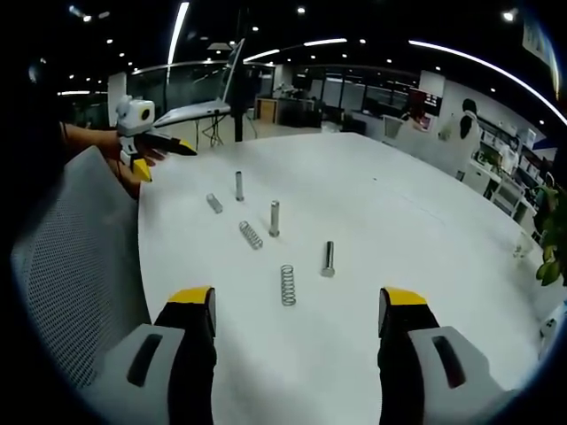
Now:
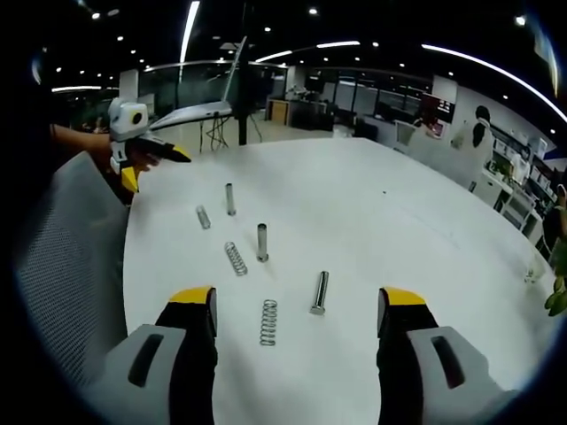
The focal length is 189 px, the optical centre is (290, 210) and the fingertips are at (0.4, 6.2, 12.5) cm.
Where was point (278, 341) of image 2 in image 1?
[297, 300]
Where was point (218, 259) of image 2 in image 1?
[232, 239]
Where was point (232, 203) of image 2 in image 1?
[241, 189]
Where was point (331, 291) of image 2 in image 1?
[338, 257]
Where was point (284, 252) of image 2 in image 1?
[293, 228]
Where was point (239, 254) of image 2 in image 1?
[254, 230]
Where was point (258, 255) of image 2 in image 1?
[270, 231]
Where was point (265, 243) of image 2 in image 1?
[277, 220]
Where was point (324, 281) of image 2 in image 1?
[331, 249]
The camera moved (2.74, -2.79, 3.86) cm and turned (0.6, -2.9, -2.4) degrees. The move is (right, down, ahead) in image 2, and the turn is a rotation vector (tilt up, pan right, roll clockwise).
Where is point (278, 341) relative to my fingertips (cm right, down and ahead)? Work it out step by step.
Match in image 1: (297, 300)
Lens distortion: too large to triangulate
Depth ≈ 16.1 cm
Right of the camera ≈ -1.2 cm
Down from the camera ≈ 13.6 cm
Offset = (right, down, depth) − fingertips = (-1.2, 13.6, 16.1) − (0.4, 6.2, 12.5) = (-1.6, 7.4, 3.6) cm
Between the fingers? no
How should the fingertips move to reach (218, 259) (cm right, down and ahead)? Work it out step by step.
Match in image 1: (232, 239)
Lens distortion: too large to triangulate
Depth ≈ 24.4 cm
Right of the camera ≈ -10.1 cm
Down from the camera ≈ 7.0 cm
Offset = (right, down, depth) − fingertips = (-10.1, 7.0, 24.4) − (0.4, 6.2, 12.5) = (-10.5, 0.8, 11.9) cm
Between the fingers? no
